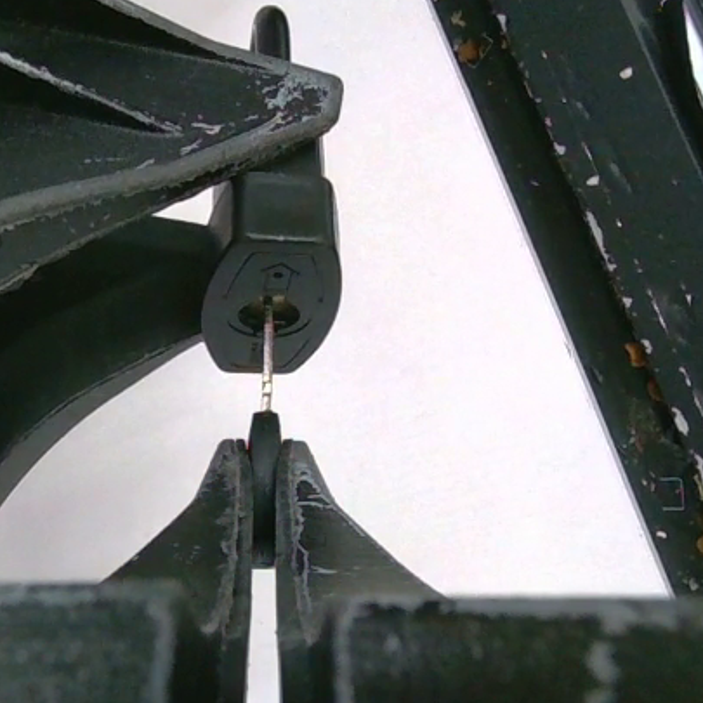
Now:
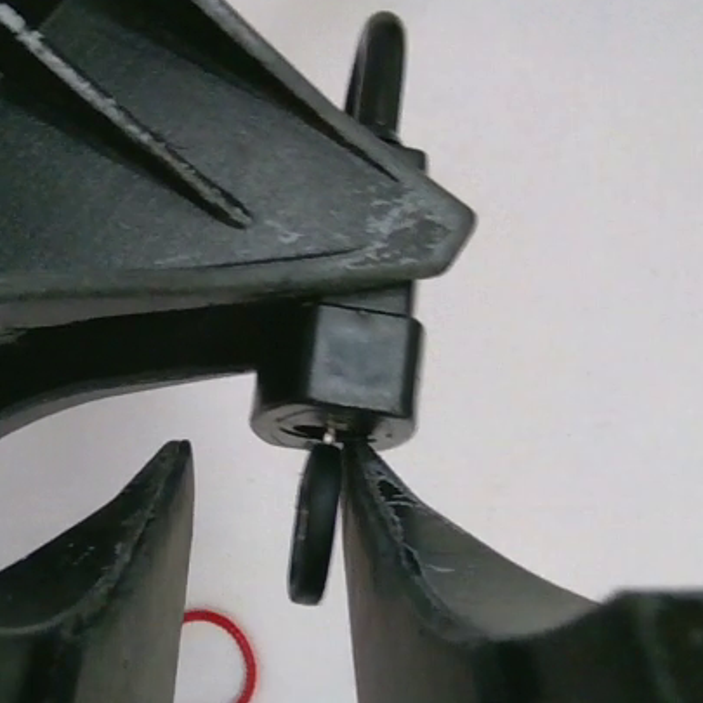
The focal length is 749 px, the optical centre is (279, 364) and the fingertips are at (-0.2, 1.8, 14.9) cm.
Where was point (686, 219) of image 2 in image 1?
[449, 222]
